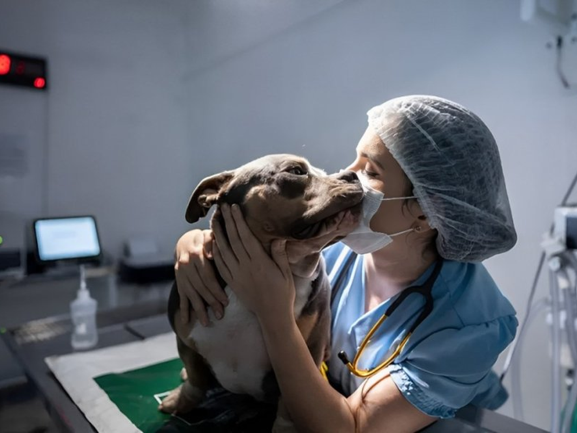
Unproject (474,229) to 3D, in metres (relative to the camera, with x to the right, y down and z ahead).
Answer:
(0.37, 0.03, 0.86)

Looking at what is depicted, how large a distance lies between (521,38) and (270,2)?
71 cm

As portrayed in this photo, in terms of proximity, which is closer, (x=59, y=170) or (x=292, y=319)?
(x=292, y=319)

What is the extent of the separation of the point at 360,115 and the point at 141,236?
1.50 metres

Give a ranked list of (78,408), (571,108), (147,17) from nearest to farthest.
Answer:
(78,408) < (571,108) < (147,17)

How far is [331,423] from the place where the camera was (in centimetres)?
72

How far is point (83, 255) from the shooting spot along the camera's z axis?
2.17m

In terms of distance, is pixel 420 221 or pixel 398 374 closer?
pixel 398 374

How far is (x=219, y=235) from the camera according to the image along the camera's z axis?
0.77 meters

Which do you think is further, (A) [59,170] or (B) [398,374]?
(A) [59,170]

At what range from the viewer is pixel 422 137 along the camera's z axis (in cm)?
81

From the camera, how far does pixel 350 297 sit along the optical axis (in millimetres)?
981

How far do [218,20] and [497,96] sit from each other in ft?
2.85

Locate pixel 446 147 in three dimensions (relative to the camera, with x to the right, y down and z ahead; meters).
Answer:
(0.30, -0.13, 0.81)

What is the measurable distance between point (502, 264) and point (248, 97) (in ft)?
3.02

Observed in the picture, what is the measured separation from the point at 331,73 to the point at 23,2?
1.74 meters

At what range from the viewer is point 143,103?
225 centimetres

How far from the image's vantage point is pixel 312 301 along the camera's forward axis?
798 mm

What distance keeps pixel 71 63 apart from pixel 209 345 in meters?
2.03

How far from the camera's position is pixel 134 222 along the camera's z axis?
2304 millimetres

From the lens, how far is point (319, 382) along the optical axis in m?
0.72

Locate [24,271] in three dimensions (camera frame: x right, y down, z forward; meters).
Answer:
(-1.29, 0.27, 2.11)

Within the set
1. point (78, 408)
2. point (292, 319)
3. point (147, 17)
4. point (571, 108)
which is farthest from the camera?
point (147, 17)
